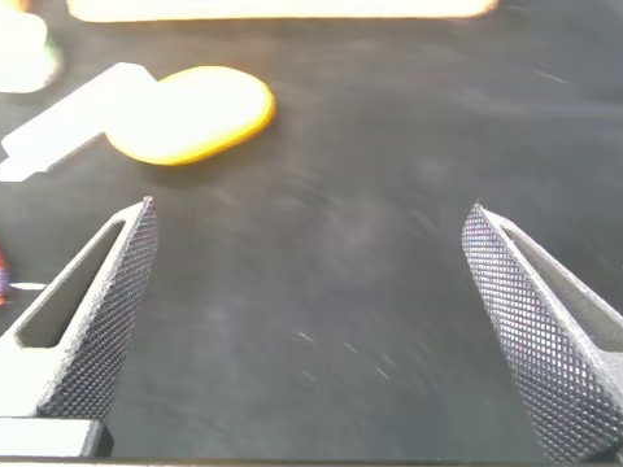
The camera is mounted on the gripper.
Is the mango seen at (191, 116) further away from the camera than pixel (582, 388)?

yes

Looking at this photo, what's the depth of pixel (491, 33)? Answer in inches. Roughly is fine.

14 inches

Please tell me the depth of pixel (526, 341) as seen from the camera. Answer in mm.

97 millimetres

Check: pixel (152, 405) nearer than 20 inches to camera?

yes

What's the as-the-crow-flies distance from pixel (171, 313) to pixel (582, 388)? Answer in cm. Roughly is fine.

25 centimetres

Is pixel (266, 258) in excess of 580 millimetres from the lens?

no

